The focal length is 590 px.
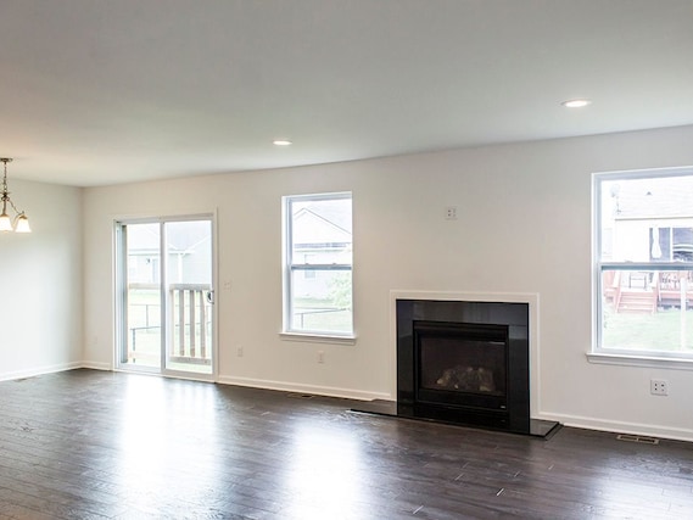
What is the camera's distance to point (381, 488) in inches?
136

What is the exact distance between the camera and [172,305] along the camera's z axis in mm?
7121

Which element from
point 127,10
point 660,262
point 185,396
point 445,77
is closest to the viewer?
point 127,10

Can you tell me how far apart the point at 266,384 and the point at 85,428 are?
197cm

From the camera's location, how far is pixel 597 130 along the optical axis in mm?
4517

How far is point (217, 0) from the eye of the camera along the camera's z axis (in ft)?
7.36

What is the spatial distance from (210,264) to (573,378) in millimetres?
4080

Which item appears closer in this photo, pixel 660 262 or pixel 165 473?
pixel 165 473

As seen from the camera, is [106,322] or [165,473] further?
[106,322]

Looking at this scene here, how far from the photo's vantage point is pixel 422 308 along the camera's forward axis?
5401mm

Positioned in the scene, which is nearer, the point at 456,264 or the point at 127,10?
the point at 127,10

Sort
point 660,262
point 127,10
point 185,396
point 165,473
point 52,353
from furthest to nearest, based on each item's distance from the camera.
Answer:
point 52,353
point 185,396
point 660,262
point 165,473
point 127,10

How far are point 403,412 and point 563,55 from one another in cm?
335

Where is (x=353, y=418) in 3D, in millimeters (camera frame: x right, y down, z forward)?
(63, 1356, 5019)

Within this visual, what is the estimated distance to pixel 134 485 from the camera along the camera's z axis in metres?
3.56

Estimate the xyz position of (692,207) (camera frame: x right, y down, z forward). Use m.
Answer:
(2.64, -0.40, 4.45)

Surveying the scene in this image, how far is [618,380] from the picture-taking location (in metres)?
4.59

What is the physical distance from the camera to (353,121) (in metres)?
4.16

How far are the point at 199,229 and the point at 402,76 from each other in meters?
4.29

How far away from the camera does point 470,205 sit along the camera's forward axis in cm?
520

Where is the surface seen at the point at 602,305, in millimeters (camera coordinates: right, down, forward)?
(2080, 367, 4750)

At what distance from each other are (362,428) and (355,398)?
40.0 inches

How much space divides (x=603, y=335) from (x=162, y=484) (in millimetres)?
3498
